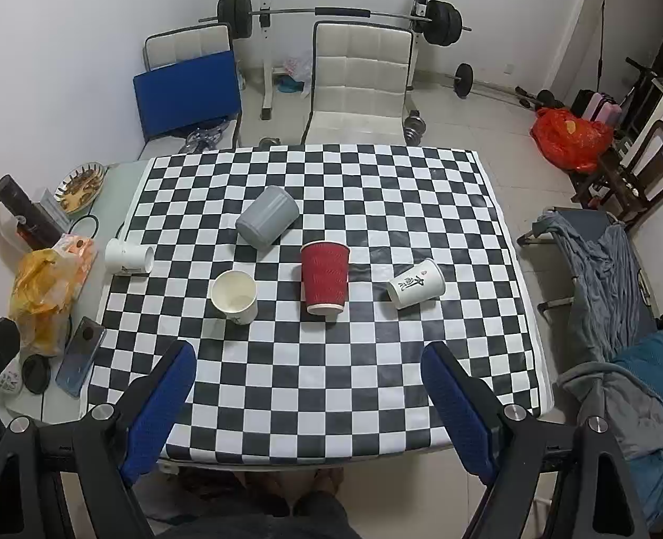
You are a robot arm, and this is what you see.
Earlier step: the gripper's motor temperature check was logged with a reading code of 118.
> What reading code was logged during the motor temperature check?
The logged reading code was 118.
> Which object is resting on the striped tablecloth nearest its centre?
The tablecloth is checkered rather than striped, and a red cup is nearest its centre.
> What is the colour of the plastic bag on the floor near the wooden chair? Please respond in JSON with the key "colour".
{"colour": "red"}
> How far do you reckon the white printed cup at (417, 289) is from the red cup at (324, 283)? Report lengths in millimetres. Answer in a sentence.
The vector from the white printed cup at (417, 289) to the red cup at (324, 283) has a length of 161 millimeters.
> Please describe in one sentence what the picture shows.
The picture shows several cups, some upright and some lying on their sides, on a table with a checkered cloth, with two gripper arms in the foreground and chairs and weightlifting equipment in the background.
